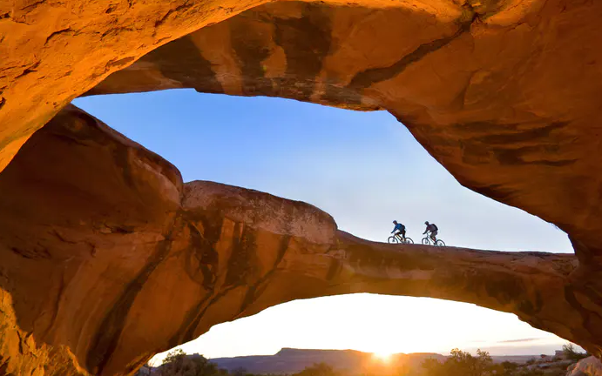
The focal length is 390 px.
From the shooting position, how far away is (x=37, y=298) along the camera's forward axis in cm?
461

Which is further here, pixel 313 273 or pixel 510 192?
pixel 313 273

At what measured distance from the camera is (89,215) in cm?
597

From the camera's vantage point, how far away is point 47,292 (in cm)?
478

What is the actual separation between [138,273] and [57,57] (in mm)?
5477

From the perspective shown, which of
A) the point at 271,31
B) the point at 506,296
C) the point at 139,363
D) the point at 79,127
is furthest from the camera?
the point at 506,296

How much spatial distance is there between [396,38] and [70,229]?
5.15 metres

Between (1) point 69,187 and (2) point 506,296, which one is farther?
(2) point 506,296

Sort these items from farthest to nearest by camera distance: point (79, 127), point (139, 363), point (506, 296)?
point (506, 296), point (139, 363), point (79, 127)

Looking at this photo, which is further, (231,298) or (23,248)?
(231,298)

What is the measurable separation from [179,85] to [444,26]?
13.2 ft

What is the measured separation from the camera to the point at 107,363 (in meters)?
6.47

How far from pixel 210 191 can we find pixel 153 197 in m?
1.31

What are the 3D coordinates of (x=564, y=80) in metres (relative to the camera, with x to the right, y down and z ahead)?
(3.10, -1.27, 4.51)

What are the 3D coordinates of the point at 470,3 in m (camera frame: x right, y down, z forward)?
(1.41, -1.53, 3.16)

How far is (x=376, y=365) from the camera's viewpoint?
135ft

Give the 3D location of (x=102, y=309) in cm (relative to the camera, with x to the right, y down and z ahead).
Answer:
(-321, 196, 628)

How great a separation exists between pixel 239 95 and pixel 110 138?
2.12 meters

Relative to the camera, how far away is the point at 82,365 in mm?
5909

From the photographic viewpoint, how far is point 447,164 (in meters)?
6.54

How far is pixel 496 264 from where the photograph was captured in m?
8.70

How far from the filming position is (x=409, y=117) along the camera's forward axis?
5.92 metres

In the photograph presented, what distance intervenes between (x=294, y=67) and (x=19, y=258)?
4187 millimetres
